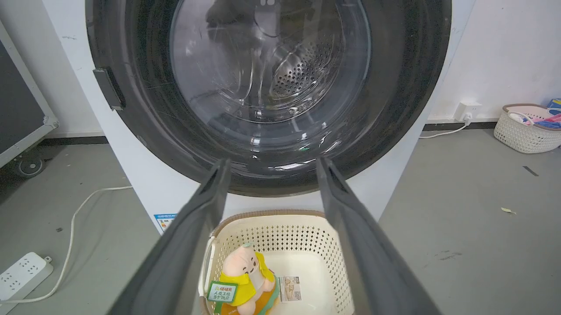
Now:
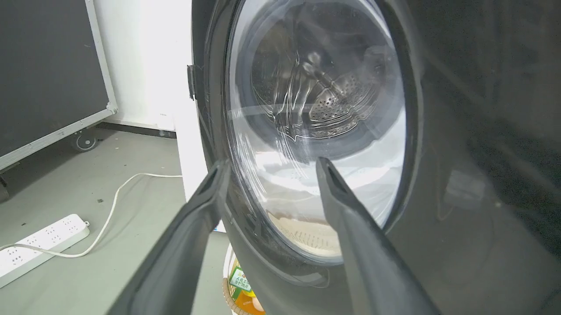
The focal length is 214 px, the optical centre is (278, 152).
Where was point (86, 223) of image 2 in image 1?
[48, 258]
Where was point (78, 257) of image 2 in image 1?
[45, 299]
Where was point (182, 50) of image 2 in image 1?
[82, 46]
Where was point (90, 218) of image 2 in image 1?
[50, 252]
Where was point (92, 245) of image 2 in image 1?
[58, 282]
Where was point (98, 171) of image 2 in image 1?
[51, 196]
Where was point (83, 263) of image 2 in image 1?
[52, 304]
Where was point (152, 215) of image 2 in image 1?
[119, 234]
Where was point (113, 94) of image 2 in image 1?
[48, 106]
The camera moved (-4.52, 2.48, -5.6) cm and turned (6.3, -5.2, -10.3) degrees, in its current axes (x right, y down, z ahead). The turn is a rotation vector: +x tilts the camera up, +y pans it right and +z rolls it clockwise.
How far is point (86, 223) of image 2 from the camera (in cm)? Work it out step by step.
In image 1: (48, 258)
Lens distortion: too large to triangulate
Depth by eye ≈ 63.2 cm
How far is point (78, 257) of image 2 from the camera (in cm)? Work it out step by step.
In image 1: (45, 299)
Lens distortion: too large to triangulate
Depth by eye ≈ 55.7 cm
